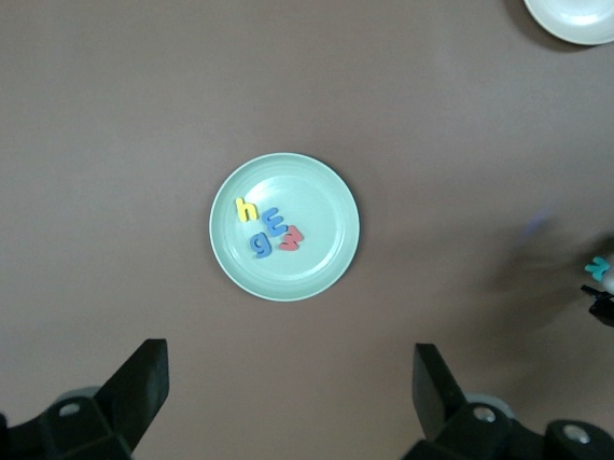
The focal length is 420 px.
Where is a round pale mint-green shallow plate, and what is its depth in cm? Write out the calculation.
Position in the image: (312, 200)
Edges: (209, 227), (359, 227)
Size in the image = 359 - 209 = 150 px
Actual size ≈ 20.0 cm
Depth = focal length * actual size / size in the image = 420 * 20.0 / 150 = 56.0 cm
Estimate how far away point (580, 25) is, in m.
0.56
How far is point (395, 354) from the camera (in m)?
0.60
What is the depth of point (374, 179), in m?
0.58
